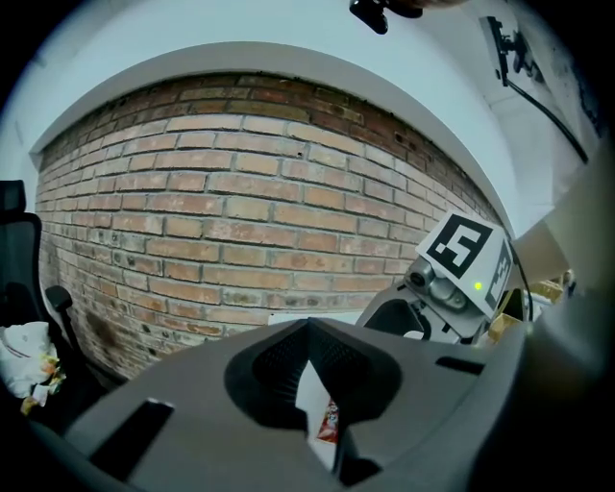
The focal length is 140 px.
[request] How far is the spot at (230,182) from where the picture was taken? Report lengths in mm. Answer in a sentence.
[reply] It's roughly 316 mm from the lens.
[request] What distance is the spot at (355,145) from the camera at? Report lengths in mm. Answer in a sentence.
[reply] It's 372 mm away.
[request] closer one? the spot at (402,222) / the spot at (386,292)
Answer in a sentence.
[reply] That would be the spot at (386,292).
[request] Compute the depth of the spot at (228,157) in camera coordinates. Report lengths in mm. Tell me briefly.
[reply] Somewhere near 305 mm.
